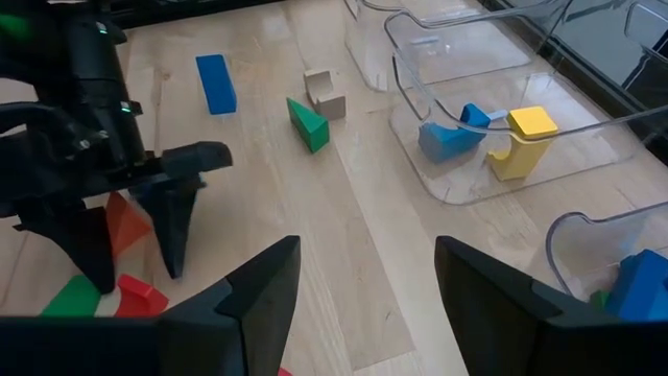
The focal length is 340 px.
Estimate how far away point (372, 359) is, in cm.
23.7
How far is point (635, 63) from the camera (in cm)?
34.2
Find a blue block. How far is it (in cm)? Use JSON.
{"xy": [214, 74], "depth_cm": 37.5}
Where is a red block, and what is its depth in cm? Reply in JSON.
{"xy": [144, 302], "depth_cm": 25.3}
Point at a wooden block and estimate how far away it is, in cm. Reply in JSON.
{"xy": [311, 124], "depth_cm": 34.1}
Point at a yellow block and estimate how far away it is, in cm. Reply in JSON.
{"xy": [514, 162], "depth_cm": 30.7}
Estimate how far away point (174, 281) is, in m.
0.28
